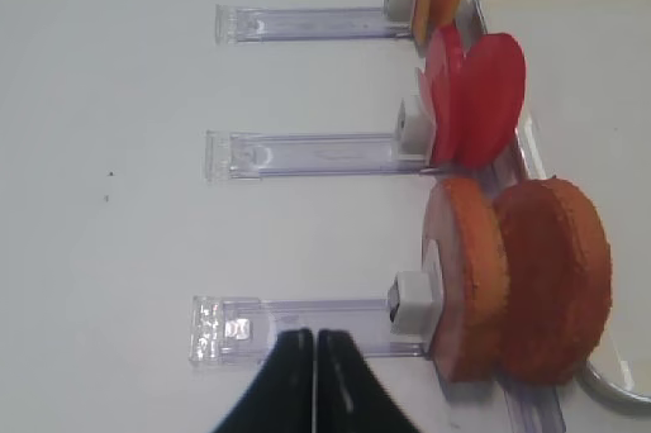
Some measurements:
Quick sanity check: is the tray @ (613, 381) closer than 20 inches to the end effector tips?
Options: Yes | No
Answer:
Yes
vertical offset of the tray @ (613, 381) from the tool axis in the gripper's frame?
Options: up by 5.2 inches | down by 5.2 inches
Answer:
down by 5.2 inches
